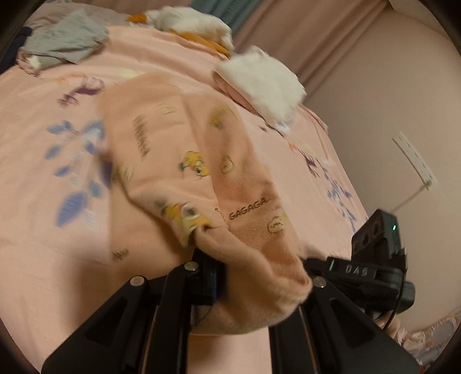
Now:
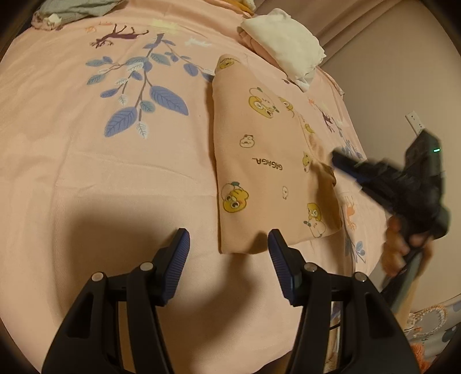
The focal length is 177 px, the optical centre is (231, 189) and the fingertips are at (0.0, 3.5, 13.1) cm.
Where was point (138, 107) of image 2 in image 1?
[87, 191]
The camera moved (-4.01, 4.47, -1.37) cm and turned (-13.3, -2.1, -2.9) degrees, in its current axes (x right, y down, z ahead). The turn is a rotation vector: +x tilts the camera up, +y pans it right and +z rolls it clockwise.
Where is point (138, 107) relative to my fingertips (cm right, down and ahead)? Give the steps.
Same point in image 1: (87, 191)
Lens distortion: too large to triangulate
Estimated depth ≈ 13.9 cm
Right of the camera ≈ -8.8 cm
Down from the camera ≈ -7.8 cm
From the fingertips = (right, down, depth) − fingertips = (-8.8, -7.8, 13.9) − (0.0, 3.5, 13.1) = (-8.8, -11.3, 0.8) cm
Between the fingers? no
